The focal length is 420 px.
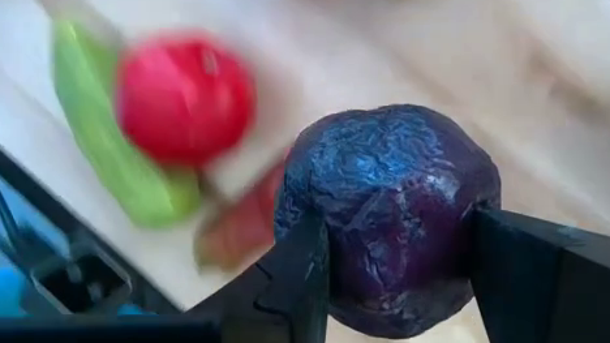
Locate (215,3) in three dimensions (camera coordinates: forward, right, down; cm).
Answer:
(24.5, -5.0, -9.6)

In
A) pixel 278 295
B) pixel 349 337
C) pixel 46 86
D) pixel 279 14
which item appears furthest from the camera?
pixel 46 86

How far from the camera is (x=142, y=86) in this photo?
0.20m

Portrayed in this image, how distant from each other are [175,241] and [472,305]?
196mm

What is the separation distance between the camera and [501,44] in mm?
198

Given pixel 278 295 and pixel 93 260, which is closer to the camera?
pixel 278 295

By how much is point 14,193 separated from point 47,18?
134mm

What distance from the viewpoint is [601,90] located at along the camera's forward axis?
0.615 ft

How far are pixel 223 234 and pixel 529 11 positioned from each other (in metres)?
0.20

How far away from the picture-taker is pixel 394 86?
221 mm

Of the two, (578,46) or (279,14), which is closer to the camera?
(578,46)

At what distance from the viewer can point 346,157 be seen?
0.314ft

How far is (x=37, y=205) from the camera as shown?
13.17 inches

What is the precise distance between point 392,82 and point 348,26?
3.8cm

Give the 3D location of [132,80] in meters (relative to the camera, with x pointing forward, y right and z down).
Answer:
(0.208, -0.081, -0.043)

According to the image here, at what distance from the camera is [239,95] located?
0.701 feet

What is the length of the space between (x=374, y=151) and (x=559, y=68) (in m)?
0.15

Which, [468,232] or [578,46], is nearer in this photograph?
[468,232]

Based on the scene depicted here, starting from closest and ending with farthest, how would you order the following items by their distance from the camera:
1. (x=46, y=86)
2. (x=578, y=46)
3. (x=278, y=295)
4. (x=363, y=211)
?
1. (x=278, y=295)
2. (x=363, y=211)
3. (x=578, y=46)
4. (x=46, y=86)

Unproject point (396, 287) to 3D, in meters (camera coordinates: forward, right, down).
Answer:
(0.088, 0.020, 0.024)

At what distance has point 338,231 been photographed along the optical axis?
3.60 inches

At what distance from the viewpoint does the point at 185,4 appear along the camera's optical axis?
25.2 cm

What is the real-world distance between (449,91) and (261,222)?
121 mm
